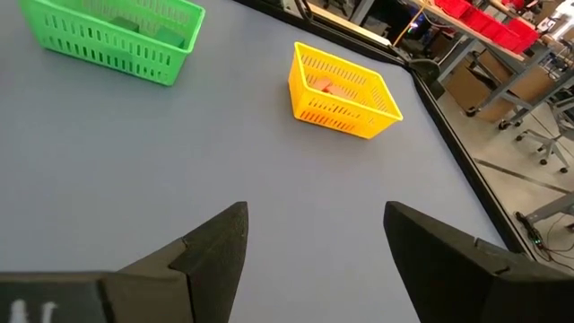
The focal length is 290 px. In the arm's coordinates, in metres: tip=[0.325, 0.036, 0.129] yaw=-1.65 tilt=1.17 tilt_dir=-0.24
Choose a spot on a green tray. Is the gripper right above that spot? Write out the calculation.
Green tray: at (73, 27)
Going straight down, the gripper lands at: (230, 320)
Offset right in the image ≈ -0.190 m
Offset up in the image ≈ 0.210 m
Image right, in the arm's axes = (cos(yaw), sin(yaw)) = (cos(-1.65), sin(-1.65)) = (-0.079, -0.997)
Image up, in the arm's axes = (-sin(yaw), cos(yaw)) = (0.997, -0.079)
Move = offset right · image right + offset up · image up = -0.190 · (-0.079, -0.997) + 0.210 · (0.997, -0.079) = (0.224, 0.173) m
New position = tip + move = (0.325, 0.036) + (0.224, 0.173) = (0.549, 0.209) m
Length of the move = √(0.224² + 0.173²) = 0.283 m
Lined up (within 0.02 m)? 0.283 ≥ 0.02, so no
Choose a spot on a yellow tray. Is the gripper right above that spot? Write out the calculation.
Yellow tray: at (361, 116)
Going straight down, the gripper lands at: (230, 320)
Offset right in the image ≈ 0.128 m
Offset up in the image ≈ 0.246 m
Image right, in the arm's axes = (cos(yaw), sin(yaw)) = (cos(-1.65), sin(-1.65)) = (-0.079, -0.997)
Image up, in the arm's axes = (-sin(yaw), cos(yaw)) = (0.997, -0.079)
Move = offset right · image right + offset up · image up = 0.128 · (-0.079, -0.997) + 0.246 · (0.997, -0.079) = (0.235, -0.147) m
New position = tip + move = (0.325, 0.036) + (0.235, -0.147) = (0.560, -0.111) m
Length of the move = √(0.235² + (-0.147)²) = 0.277 m
Lined up (within 0.02 m)? 0.277 ≥ 0.02, so no
